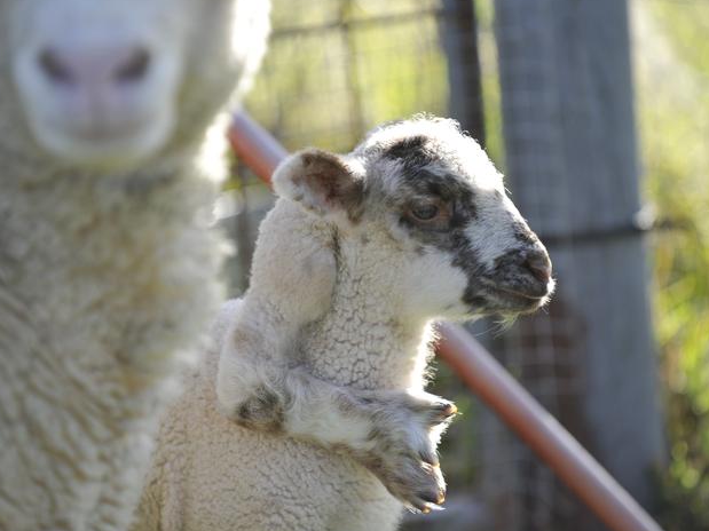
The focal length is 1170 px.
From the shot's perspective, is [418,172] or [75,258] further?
[418,172]

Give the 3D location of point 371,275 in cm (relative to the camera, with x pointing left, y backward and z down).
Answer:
(-4, -271, 2)

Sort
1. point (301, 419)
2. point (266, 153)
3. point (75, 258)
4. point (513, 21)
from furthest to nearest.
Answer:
point (513, 21)
point (266, 153)
point (301, 419)
point (75, 258)

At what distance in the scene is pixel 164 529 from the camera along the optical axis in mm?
2720

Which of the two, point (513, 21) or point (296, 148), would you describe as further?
point (296, 148)

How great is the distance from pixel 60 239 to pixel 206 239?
10.2 inches

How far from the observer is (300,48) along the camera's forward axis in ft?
20.2

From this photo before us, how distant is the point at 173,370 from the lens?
191 cm

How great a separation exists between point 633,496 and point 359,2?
3441 mm

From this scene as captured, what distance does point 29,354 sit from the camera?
1.78 m

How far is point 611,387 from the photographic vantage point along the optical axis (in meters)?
4.77

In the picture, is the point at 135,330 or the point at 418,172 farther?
the point at 418,172

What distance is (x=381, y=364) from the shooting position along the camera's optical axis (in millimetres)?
2681

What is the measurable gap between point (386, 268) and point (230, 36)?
39.2 inches

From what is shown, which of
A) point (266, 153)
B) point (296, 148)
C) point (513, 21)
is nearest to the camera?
point (266, 153)

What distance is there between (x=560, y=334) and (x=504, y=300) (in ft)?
7.15

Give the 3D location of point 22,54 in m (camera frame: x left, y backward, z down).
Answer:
(0.45, -1.60, -0.29)

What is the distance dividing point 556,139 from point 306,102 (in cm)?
194

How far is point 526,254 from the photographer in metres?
2.67

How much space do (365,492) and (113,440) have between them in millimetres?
887

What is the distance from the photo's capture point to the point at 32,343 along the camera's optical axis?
1.78 m

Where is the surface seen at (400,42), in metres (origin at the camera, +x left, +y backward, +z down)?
(-0.23, -5.97, -1.13)

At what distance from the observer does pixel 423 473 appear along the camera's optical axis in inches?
96.4
